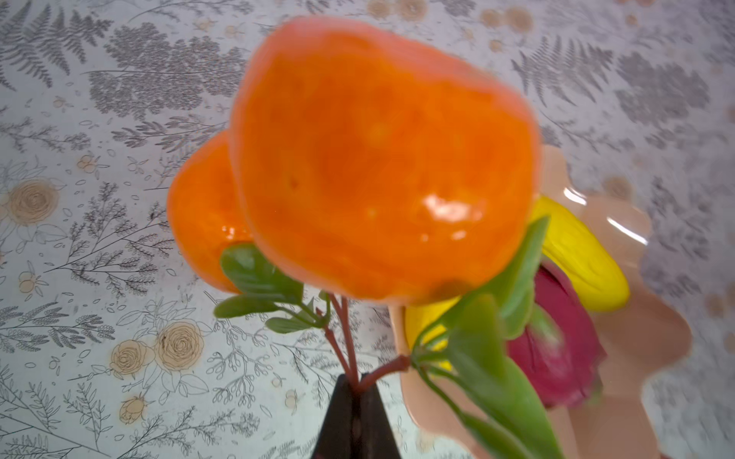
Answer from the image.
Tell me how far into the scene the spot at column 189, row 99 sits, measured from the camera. About 26.0 cm from the camera.
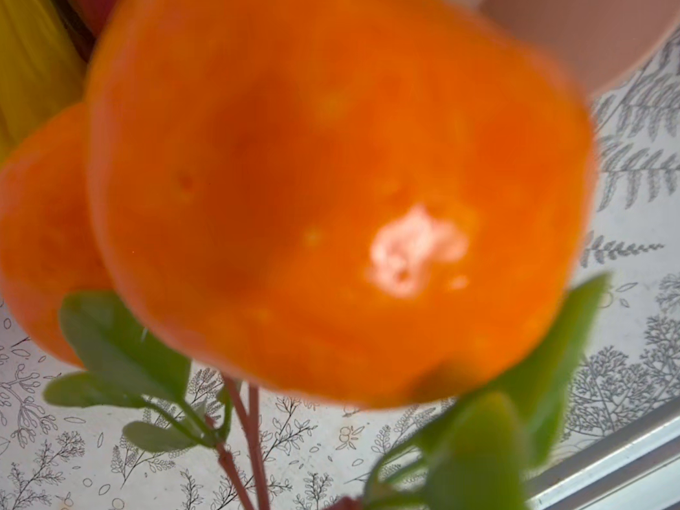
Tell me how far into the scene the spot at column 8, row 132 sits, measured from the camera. About 12.3 cm from the camera.
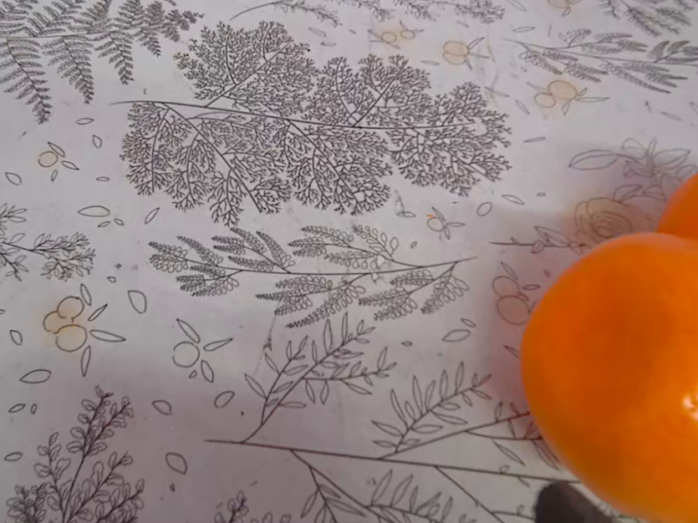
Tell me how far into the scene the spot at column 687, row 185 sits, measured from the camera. About 17.9 cm from the camera.
